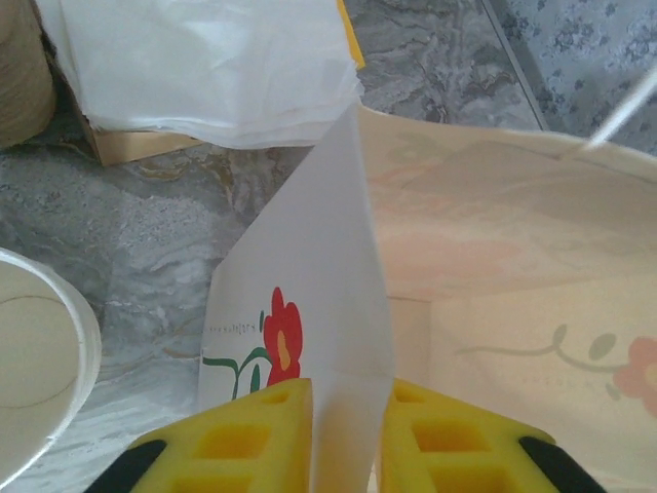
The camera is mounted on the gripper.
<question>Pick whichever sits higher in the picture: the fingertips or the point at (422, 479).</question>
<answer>The fingertips.</answer>
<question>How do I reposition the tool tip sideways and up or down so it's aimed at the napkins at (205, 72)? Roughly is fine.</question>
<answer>10 cm left, 6 cm up.</answer>
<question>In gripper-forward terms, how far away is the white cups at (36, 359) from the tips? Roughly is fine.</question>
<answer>11 cm.</answer>
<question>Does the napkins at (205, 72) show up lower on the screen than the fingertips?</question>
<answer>No.</answer>
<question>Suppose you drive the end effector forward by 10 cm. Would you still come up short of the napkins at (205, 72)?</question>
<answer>Yes.</answer>
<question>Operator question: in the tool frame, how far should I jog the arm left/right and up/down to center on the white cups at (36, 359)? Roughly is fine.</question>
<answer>17 cm left, 8 cm down.</answer>
